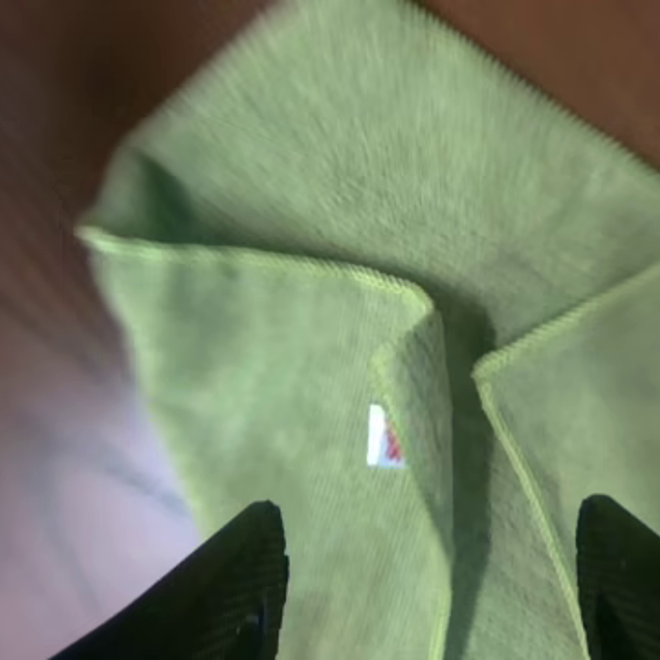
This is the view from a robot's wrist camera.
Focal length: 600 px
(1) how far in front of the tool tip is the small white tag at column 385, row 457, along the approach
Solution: 10.8 centimeters
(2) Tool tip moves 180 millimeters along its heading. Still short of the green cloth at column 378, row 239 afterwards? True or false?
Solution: false
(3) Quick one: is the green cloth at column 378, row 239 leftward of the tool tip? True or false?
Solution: true
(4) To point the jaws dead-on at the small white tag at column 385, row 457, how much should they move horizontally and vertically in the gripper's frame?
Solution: 1.3 centimeters to the left; 6.3 centimeters down
